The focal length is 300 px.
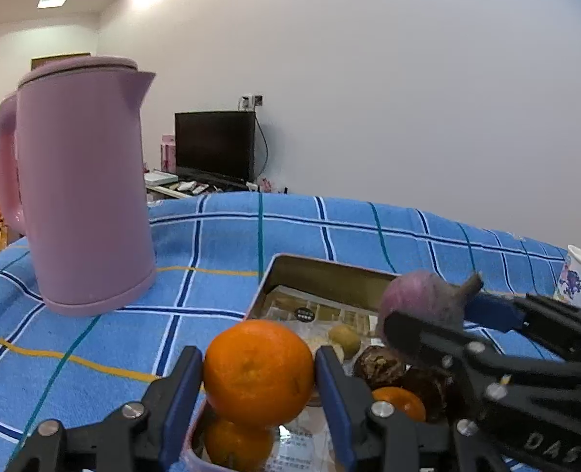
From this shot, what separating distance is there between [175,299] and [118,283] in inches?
2.24

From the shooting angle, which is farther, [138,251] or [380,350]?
[138,251]

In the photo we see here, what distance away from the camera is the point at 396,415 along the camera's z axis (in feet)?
0.23

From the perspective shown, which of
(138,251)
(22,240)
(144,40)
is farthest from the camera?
(144,40)

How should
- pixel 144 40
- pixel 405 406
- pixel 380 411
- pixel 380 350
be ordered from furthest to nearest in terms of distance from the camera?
1. pixel 144 40
2. pixel 380 350
3. pixel 405 406
4. pixel 380 411

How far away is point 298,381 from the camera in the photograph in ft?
0.33

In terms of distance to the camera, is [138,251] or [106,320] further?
[138,251]

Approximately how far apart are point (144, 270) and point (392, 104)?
55.19 inches

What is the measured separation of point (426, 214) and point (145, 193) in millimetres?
379

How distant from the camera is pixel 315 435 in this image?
0.15 meters

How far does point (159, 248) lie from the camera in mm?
341

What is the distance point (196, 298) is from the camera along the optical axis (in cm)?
26.4

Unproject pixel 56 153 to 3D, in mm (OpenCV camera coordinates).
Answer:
(-177, -73, 172)

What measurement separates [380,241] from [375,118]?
1.21 m

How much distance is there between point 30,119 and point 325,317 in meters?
0.31

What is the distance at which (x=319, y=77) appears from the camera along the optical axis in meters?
1.47

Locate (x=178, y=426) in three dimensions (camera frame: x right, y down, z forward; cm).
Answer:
(-3.2, 5.5, 6.8)

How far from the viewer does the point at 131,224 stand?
0.797ft

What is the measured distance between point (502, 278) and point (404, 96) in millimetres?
1166

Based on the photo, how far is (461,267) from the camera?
0.37m

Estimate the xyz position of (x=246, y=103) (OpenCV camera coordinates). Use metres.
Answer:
(-0.257, -0.853, 1.750)

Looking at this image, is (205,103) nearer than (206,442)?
No

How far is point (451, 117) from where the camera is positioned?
1149 millimetres
